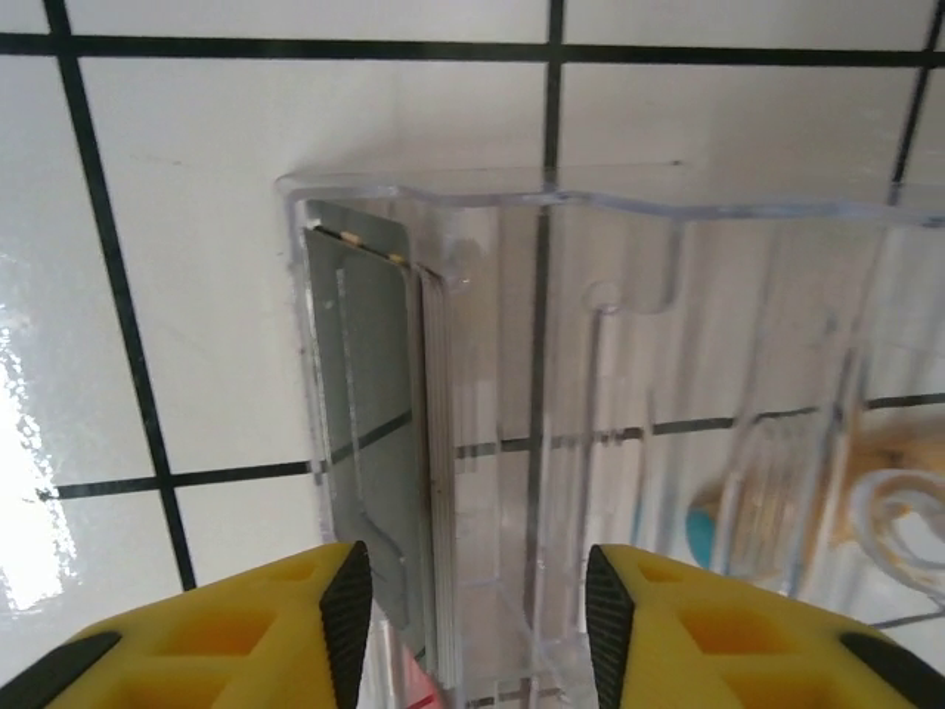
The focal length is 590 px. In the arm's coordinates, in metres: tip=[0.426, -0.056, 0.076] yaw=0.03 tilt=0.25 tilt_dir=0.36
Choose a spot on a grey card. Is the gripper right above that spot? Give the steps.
Grey card: at (362, 429)
Going straight down, the gripper lands at: (461, 520)
Error right in the picture ≈ -0.016 m
Error up in the picture ≈ 0.007 m
Picture right, in the arm's axes = (cos(yaw), sin(yaw)) = (cos(0.03), sin(0.03)) = (1.000, 0.030)
Picture up, in the arm's axes = (-sin(yaw), cos(yaw)) = (-0.030, 1.000)
Move = error right × picture right + error up × picture up = -0.016 × (1.000, 0.030) + 0.007 × (-0.030, 1.000) = (-0.016, 0.007) m
Goal = tip + move = (0.426, -0.056) + (-0.016, 0.007) = (0.410, -0.049) m
Length of the move = √((-0.016)² + 0.007²) = 0.017 m
Lined up (within 0.02 m)? 0.017 < 0.02, so yes
